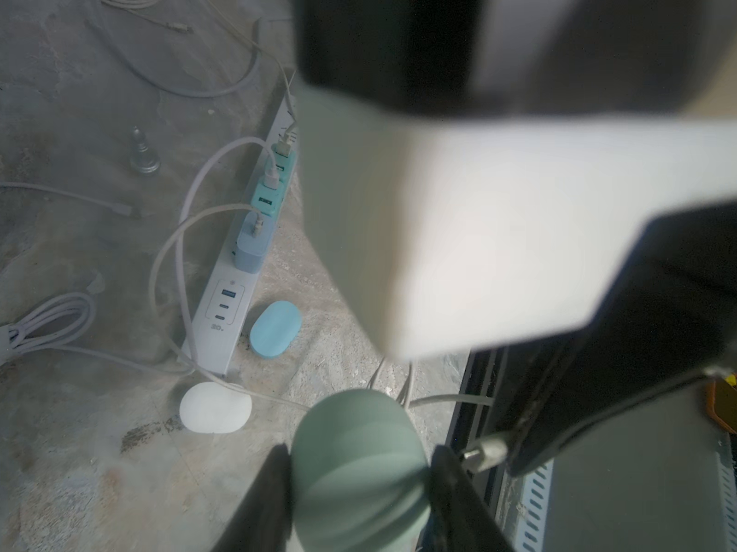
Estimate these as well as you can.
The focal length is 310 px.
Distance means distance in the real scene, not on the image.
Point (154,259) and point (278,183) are 149 millimetres apart.
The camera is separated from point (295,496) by 77 millimetres.
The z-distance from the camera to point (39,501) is 223 millimetres.
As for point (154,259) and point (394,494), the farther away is point (154,259).
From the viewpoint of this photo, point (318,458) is 78 millimetres away.
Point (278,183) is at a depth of 311 millimetres.
